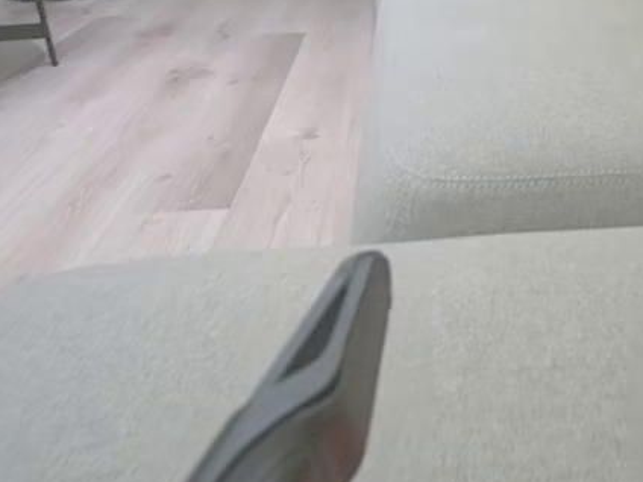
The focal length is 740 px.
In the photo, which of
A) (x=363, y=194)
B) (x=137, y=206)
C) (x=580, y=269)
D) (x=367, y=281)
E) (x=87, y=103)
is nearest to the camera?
(x=367, y=281)

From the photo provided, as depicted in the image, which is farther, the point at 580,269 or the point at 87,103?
the point at 87,103

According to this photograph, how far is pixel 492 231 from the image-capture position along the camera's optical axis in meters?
0.608

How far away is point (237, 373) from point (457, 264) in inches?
5.45

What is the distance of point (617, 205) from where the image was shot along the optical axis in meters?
0.594

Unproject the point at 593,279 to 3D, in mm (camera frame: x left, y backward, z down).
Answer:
(-147, -387, 22)

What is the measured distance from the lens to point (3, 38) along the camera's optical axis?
7.724ft

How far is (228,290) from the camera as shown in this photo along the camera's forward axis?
44.1 centimetres

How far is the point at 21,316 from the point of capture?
1.511 ft

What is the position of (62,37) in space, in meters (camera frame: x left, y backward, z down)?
(0.780, -2.565, -0.641)

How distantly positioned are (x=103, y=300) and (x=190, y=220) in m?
0.915

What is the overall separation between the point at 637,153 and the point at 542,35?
31.2 cm

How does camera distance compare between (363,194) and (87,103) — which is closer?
(363,194)

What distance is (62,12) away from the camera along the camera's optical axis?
289.6 cm

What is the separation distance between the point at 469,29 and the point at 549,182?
1.276 feet

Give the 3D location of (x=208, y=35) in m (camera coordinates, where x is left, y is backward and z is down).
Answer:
(0.340, -2.479, -0.649)

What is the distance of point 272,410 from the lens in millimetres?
81

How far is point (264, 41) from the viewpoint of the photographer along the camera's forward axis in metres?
2.377

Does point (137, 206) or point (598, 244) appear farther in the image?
point (137, 206)

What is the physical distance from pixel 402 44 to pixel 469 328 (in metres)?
0.664

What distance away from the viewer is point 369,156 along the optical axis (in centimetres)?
73.2

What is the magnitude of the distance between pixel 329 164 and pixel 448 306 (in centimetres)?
115.2

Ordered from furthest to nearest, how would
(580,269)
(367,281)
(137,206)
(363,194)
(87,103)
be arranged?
(87,103)
(137,206)
(363,194)
(580,269)
(367,281)
